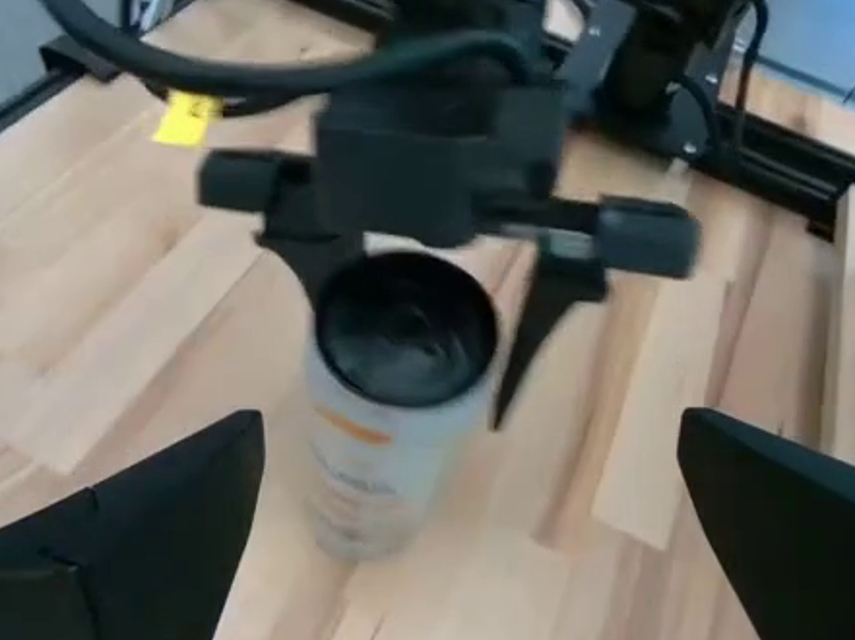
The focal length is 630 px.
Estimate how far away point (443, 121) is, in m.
0.160
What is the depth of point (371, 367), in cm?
21.3
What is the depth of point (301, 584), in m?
0.281
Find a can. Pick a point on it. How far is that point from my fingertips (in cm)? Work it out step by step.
Where the fingertips would meet: at (480, 429), depth ≈ 10.9 cm
Can: at (406, 317), depth ≈ 22.3 cm
Ahead = object depth − fingertip depth = 22.3 − 10.9 = 11.4 cm
Right of the fingertips ≈ -1.5 cm
Down from the fingertips ≈ -2.0 cm
Total distance = √(ahead² + right² + down²) = √(11.4² + (-1.5)² + (-2.0)²) = 11.7 cm
